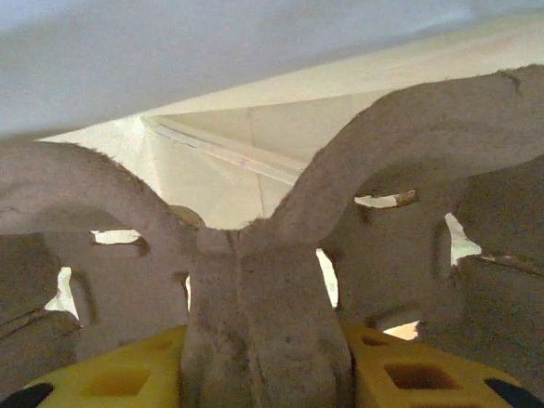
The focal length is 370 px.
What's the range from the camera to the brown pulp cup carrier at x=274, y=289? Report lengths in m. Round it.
The depth is 0.07 m.
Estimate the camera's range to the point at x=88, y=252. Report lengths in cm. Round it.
That's 11 cm.
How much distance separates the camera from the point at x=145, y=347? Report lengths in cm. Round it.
Roughly 8 cm.
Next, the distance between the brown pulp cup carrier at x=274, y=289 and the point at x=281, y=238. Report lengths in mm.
The distance is about 10 mm.
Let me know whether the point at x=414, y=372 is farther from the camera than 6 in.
No
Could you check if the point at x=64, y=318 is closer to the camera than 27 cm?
Yes
